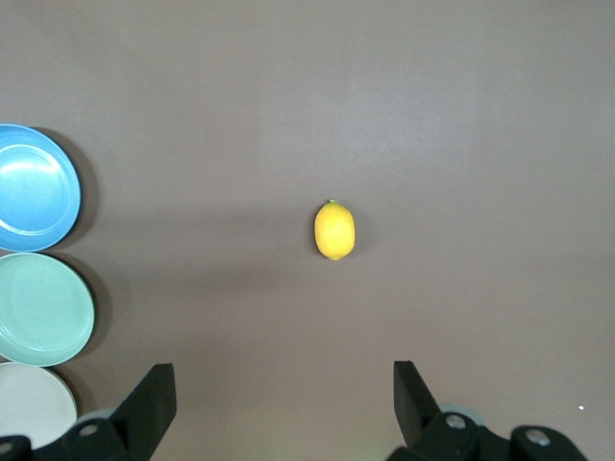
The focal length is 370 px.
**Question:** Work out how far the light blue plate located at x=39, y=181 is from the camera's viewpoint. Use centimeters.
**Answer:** About 58.5 cm.

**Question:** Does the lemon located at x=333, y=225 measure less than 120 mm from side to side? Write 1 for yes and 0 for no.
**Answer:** 1

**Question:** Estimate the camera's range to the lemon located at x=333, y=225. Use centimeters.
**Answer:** About 54.6 cm.

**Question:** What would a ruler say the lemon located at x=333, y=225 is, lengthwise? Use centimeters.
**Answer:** About 8.9 cm.

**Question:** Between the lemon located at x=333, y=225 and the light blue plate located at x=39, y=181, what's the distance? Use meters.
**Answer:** About 0.471 m.

